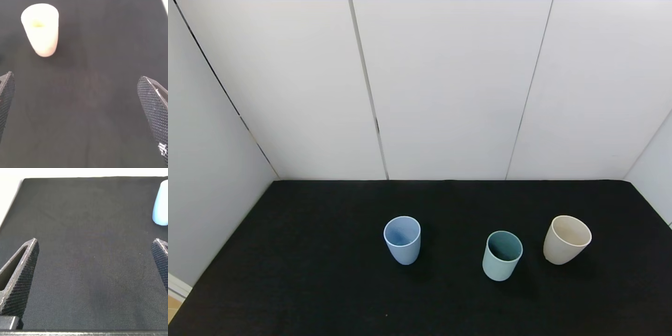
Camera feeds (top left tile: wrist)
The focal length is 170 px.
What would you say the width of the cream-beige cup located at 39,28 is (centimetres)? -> 7.1 cm
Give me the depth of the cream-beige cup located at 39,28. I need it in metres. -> 0.339 m
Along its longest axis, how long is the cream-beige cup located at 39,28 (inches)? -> 4.6 in
